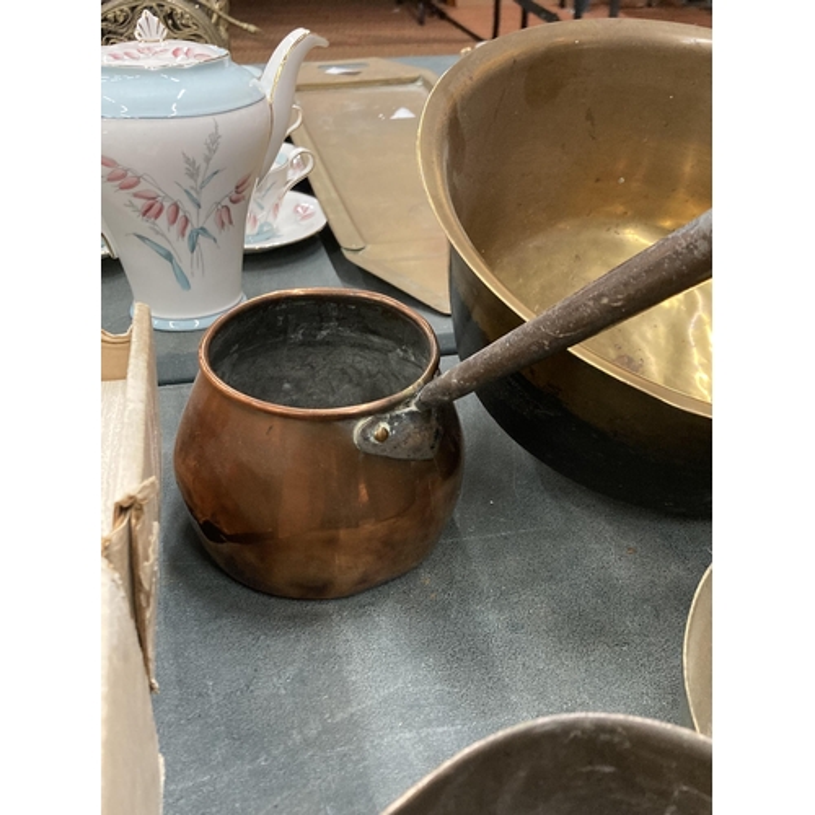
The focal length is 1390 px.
Q1. Please report the distance between the lens and the large brass pot.
A1. 0.843m

Q2. What's farther from the viewpoint: the copper pan at <361, 422> or the white ceramic teapot?
A2. the white ceramic teapot

Q3. What is the direct line distance between the copper pan at <361, 422> and the white ceramic teapot at <186, 165>?
A3. 0.238m

Q4. what depth is the surface at <572, 543> at
A4. 0.691m

